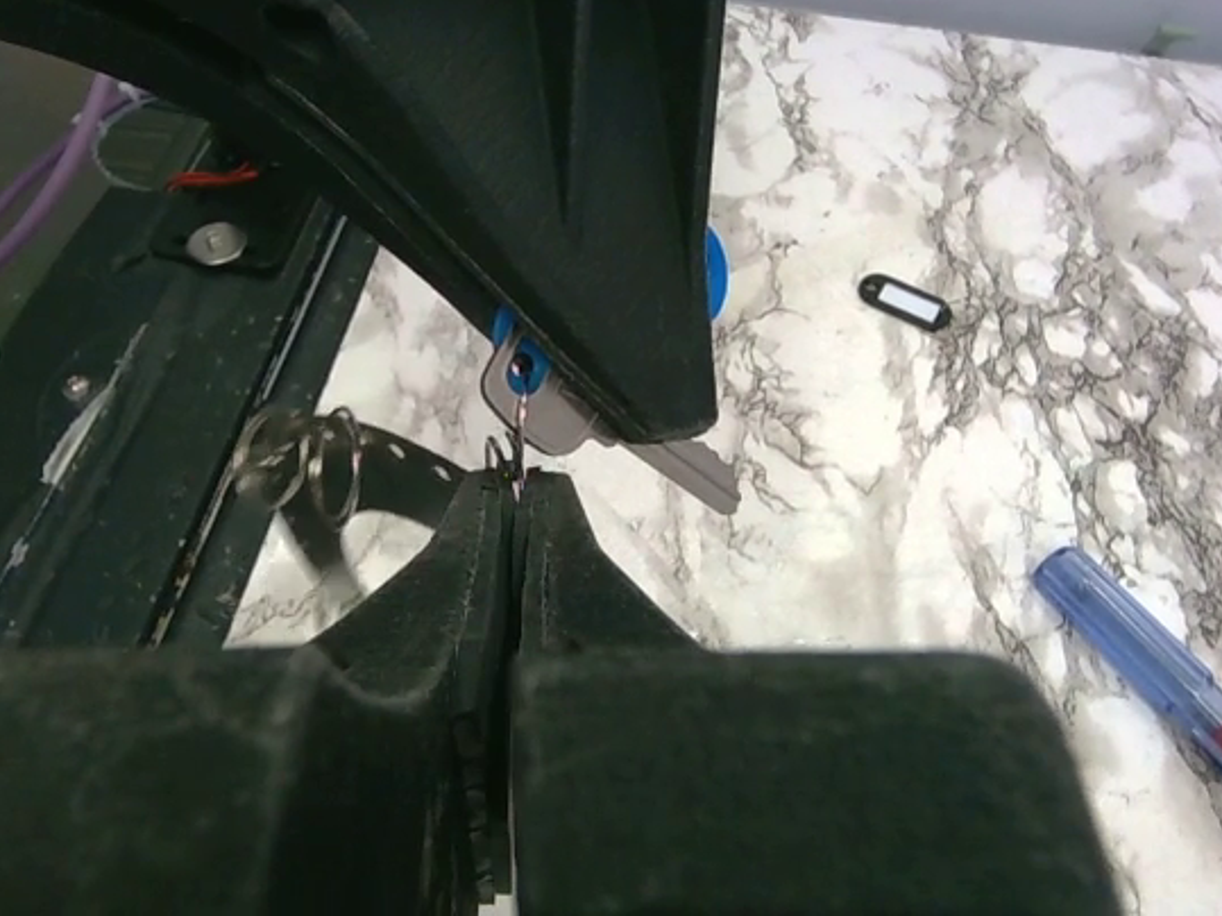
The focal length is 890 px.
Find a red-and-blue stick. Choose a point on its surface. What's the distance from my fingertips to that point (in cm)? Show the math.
Where the fingertips would meet: pixel (529, 495), depth: about 14.9 cm
Red-and-blue stick: pixel (1159, 663), depth: about 32.9 cm
Ahead = object depth - fingertip depth = 32.9 - 14.9 = 18.0 cm
Right of the fingertips: about 22.9 cm
Down from the fingertips: about 8.7 cm
Total distance = sqrt(ahead^2 + right^2 + down^2) = sqrt(18.0^2 + 22.9^2 + 8.7^2) = 30.4 cm
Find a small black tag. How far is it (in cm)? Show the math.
Position in the image: (903, 300)
Opposite edges: (860, 282), (951, 323)
Apparent span = sqrt((951 - 860)^2 + (323 - 282)^2) = 100 px
Real span: about 5.0 cm
Depth = focal length * real span / apparent span = 890 * 5.0 / 100 = 44.5 cm
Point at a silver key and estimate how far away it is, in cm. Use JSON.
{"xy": [674, 463], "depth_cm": 14.5}
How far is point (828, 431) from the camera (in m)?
0.410
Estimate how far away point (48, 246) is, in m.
0.457
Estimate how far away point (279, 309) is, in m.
0.443
